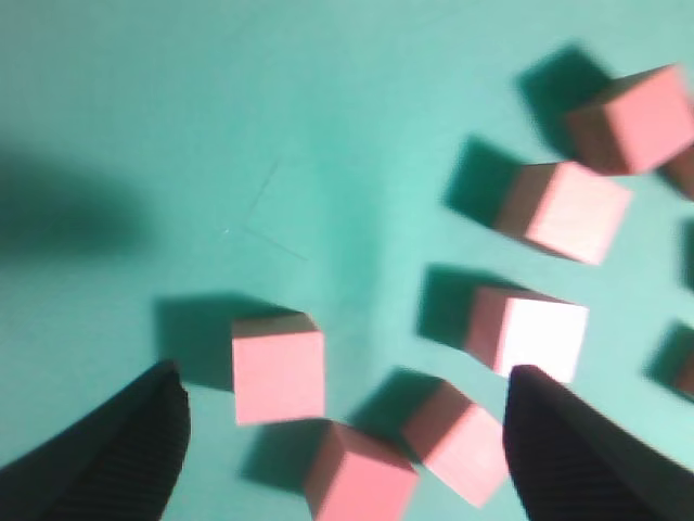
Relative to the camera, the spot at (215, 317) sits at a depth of 20.0 centimeters.
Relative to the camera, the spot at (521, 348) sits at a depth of 19.8 centimeters.
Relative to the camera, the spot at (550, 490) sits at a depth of 8.5 centimeters.
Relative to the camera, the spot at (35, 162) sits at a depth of 18.0 centimeters.
